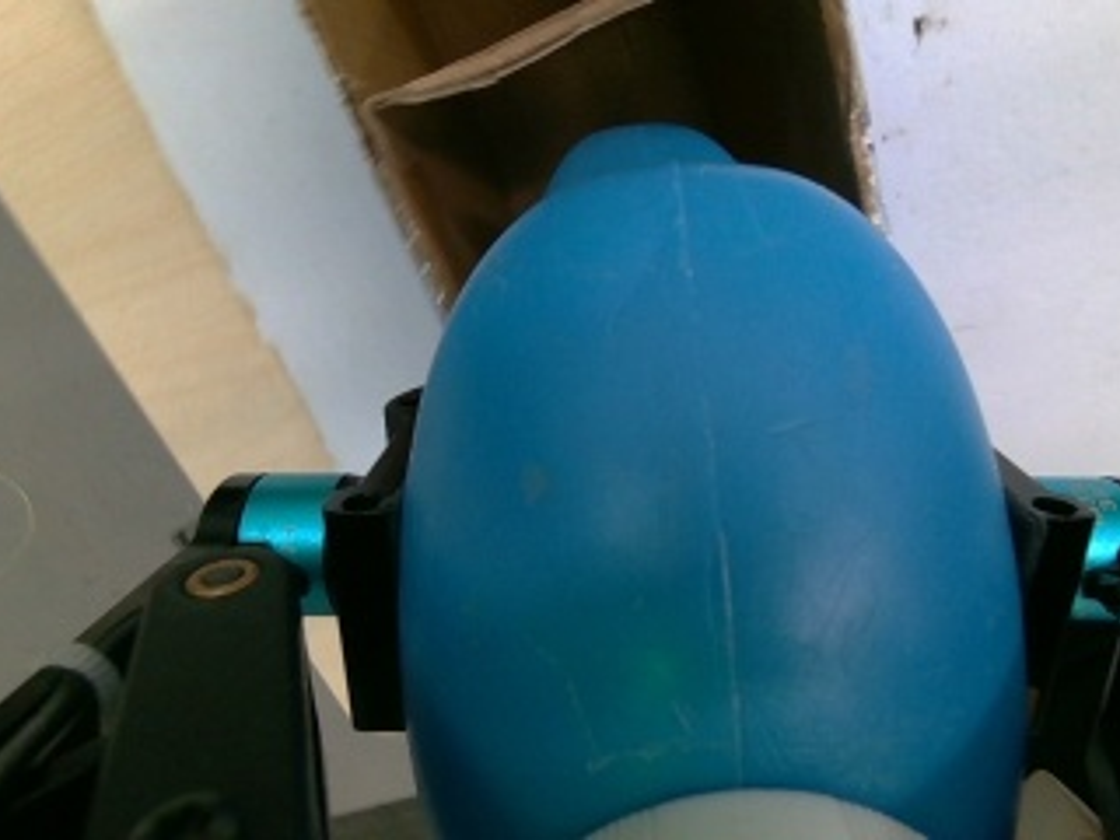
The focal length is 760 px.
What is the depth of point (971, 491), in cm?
7.5
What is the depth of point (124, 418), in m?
1.12
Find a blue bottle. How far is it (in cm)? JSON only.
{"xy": [712, 614], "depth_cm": 6.4}
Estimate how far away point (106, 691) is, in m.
0.07
